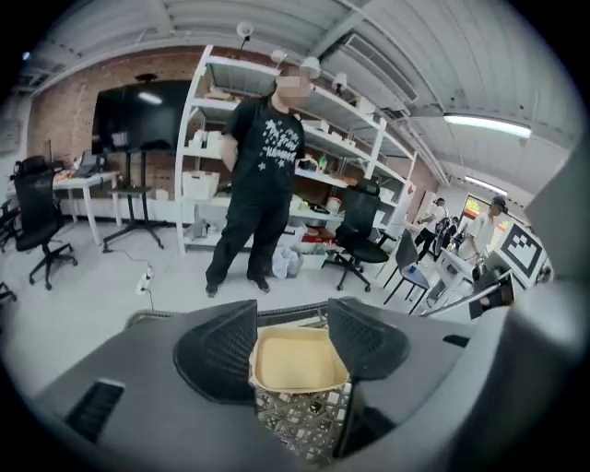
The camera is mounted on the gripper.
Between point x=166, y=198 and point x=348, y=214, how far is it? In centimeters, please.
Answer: 222.9 cm
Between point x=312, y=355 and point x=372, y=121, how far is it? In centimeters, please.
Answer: 200.4 cm
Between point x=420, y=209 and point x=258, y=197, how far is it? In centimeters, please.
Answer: 484.1 cm
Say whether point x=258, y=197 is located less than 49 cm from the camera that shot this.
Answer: no
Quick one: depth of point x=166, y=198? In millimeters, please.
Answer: 1390 mm
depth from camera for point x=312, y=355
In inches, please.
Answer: 9.3 in
